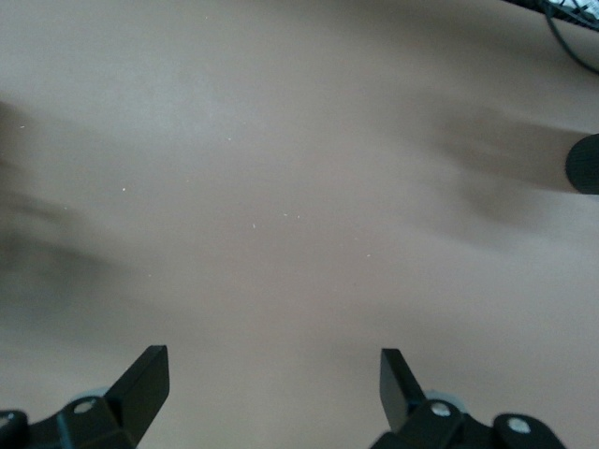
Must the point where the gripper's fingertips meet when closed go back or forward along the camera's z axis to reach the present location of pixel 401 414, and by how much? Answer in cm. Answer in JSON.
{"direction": "back", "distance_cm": 4.5}

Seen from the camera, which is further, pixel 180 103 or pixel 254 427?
pixel 254 427

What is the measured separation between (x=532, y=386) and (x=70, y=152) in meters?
0.863

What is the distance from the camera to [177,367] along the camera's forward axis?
61.6 centimetres

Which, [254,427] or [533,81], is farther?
[254,427]

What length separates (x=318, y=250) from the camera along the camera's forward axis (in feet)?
1.944

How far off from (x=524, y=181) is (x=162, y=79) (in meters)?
0.599

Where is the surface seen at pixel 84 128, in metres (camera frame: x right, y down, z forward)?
(-0.348, -0.156, 0.575)

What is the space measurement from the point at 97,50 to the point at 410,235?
57.6cm

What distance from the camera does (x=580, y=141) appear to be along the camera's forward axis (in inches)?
22.03

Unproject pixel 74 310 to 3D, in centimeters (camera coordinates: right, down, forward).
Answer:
(-38.5, 14.2, 60.7)

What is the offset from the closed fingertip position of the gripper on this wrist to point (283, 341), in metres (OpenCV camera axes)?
(-0.021, 0.136, 0.446)

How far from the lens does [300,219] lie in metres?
0.587

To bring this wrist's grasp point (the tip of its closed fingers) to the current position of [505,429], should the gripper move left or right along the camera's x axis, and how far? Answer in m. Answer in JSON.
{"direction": "right", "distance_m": 0.065}

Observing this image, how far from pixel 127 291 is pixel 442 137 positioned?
572 mm

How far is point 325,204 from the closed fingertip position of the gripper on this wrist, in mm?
434

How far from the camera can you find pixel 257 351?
612mm

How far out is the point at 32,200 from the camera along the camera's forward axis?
588 mm

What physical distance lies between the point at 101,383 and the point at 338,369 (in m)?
0.410

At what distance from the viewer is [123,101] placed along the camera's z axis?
0.571 metres

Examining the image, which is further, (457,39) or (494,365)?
(494,365)

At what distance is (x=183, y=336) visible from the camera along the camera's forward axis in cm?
61.0

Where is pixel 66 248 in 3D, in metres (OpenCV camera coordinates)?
(-0.390, 0.037, 0.596)

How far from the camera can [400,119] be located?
0.570 m

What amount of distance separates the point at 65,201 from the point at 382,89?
543 millimetres
